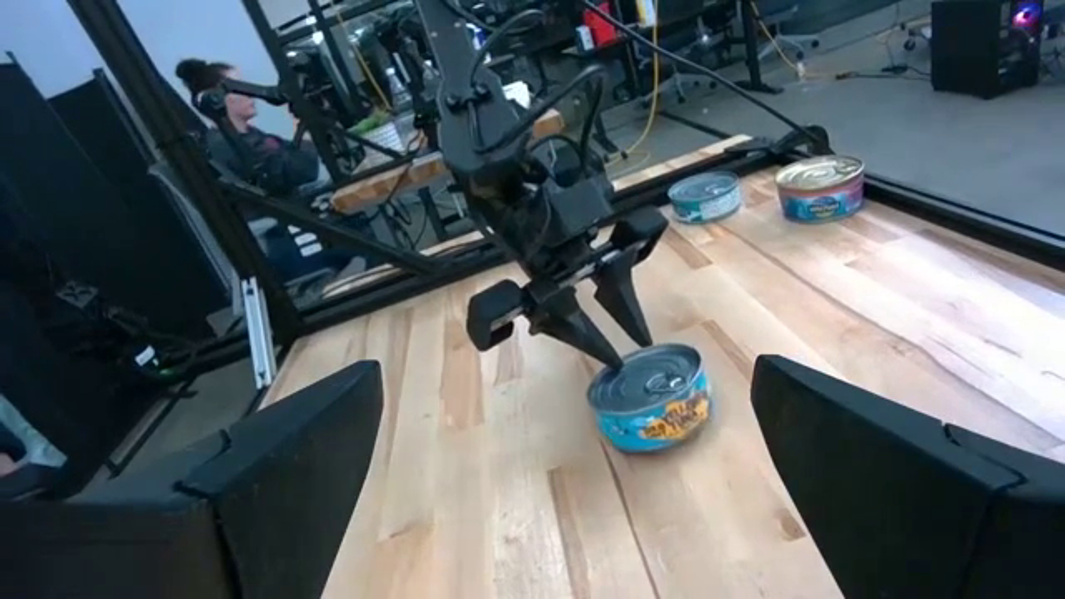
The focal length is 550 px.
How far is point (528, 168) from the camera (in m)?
0.411
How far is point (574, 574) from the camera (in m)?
0.314
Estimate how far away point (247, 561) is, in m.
0.064
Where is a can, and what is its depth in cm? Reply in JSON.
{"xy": [649, 398], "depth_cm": 36.5}
